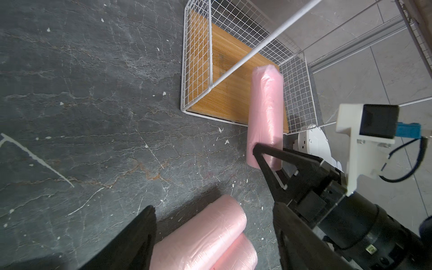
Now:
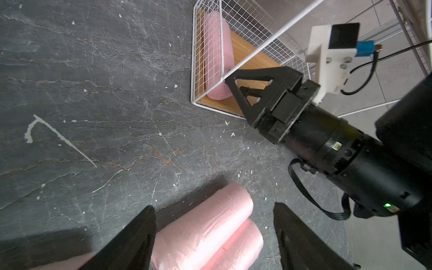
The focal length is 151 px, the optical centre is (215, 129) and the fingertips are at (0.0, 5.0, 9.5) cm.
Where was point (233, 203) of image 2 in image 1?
[224, 219]
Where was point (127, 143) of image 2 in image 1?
[109, 158]
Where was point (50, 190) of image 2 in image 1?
[19, 216]
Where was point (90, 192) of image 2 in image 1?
[66, 214]
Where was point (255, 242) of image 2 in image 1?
[248, 260]
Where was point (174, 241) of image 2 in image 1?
[157, 266]
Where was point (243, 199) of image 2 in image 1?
[235, 214]
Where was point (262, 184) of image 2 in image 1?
[258, 192]
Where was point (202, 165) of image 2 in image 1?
[193, 176]
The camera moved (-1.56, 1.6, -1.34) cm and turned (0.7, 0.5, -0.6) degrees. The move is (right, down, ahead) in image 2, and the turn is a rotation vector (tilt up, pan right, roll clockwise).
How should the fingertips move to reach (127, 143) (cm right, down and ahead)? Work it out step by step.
In image 1: (109, 158)
Lens distortion: small
Without the rotation = (109, 158) rotated by (-0.7, -0.5, 0.6) degrees = (106, 159)
Shift in x = 106 - 127 = -21 px
Pixels from centre = 106 - 215 = -109 px
Depth = (focal length * move right - pixels from centre * move ahead) / shift = (151 * (-1.56) - (-109) * (-1.34)) / (-21) = (-235.56 - 146.06) / (-21) = -381.62 / (-21) = 18.2 cm
Right of the camera = (x - centre x) * depth / focal length = (127 - 215) * 18.2 / 151 = -10.6 cm
Down from the camera = (y - centre y) * depth / focal length = (143 - 129) * 18.2 / 151 = 1.7 cm
From the fingertips = (right, down, depth) - fingertips = (-10.6, 1.7, 18.2) - (0.0, 5.0, 9.5) = (-10.6, -3.3, 8.7) cm
Between the fingers? no
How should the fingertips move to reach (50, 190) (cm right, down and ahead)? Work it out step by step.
In image 1: (19, 216)
Lens distortion: small
Without the rotation = (19, 216) rotated by (-0.7, -0.5, 0.6) degrees = (13, 217)
Shift in x = 13 - 50 = -37 px
Pixels from centre = 13 - 215 = -202 px
Depth = (focal length * move right - pixels from centre * move ahead) / shift = (151 * (-1.56) - (-202) * (-1.34)) / (-37) = (-235.56 - 270.68) / (-37) = -506.24 / (-37) = 13.7 cm
Right of the camera ≈ -15.0 cm
Down from the camera ≈ 5.2 cm
From the fingertips = (right, down, depth) - fingertips = (-15.0, 5.2, 13.7) - (0.0, 5.0, 9.5) = (-15.0, 0.2, 4.2) cm
Between the fingers? no
